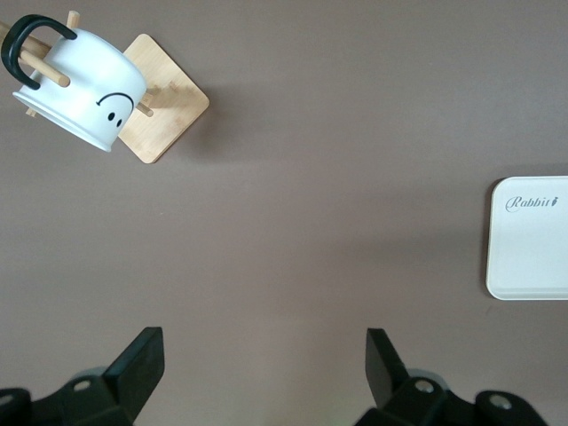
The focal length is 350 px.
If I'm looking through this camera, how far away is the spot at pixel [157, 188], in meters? 0.624 m
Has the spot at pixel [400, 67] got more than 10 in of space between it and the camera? yes
